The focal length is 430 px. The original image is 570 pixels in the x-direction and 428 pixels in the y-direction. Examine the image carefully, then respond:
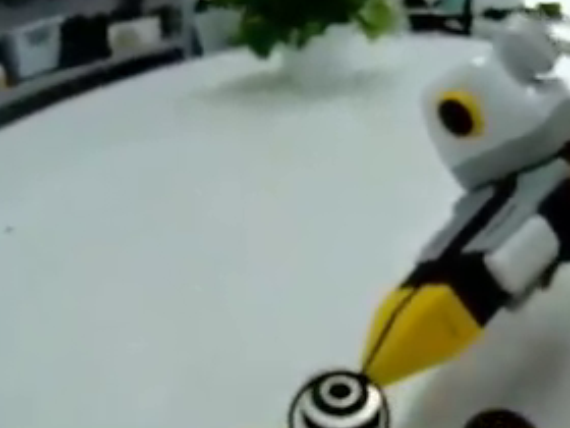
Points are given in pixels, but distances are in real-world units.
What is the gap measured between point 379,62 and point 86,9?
2.086 m

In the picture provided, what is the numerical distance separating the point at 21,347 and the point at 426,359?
29.1cm

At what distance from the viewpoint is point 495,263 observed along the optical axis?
0.159 metres

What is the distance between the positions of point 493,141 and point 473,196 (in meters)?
0.044

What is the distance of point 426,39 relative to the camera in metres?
1.561

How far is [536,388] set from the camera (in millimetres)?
210

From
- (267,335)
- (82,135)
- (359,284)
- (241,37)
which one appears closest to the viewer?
(267,335)

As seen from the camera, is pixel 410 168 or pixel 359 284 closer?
pixel 359 284

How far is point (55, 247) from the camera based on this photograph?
39.6 cm

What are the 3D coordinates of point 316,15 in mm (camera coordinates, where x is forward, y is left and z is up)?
(752, -45, 371)

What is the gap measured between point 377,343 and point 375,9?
759 millimetres

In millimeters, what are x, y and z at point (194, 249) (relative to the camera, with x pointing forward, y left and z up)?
(371, 79, -30)

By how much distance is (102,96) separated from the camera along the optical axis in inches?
38.82

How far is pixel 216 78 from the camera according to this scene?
3.300ft

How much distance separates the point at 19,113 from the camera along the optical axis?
6.852 ft

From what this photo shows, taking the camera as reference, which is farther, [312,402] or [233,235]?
[233,235]

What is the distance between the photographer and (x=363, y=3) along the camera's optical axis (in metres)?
0.734

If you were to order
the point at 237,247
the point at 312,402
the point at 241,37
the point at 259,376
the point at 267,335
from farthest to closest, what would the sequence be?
the point at 241,37
the point at 237,247
the point at 267,335
the point at 259,376
the point at 312,402

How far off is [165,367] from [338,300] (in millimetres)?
129

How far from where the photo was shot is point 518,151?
19.0 centimetres

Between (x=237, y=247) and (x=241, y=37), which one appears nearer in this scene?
(x=237, y=247)

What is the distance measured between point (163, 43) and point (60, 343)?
240.6 centimetres

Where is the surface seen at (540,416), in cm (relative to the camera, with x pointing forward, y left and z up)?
(19.2, -13.9, -11.5)
